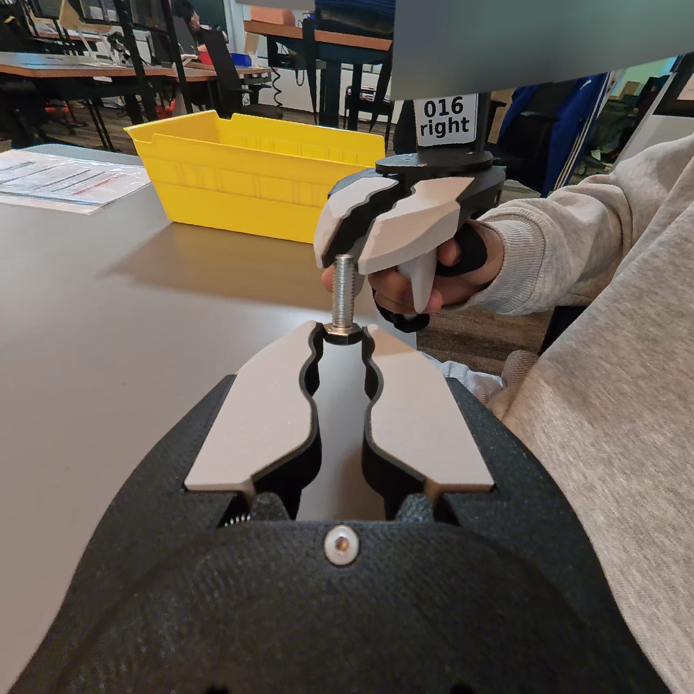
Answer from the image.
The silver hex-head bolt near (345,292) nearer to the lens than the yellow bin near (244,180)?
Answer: Yes.
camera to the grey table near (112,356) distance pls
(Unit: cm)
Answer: 22.8 centimeters.
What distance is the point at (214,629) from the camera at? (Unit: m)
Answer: 0.041 meters.
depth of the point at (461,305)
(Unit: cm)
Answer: 25.2 centimeters.
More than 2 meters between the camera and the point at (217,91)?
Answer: Yes.
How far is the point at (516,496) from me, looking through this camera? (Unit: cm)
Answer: 6.1 centimeters.
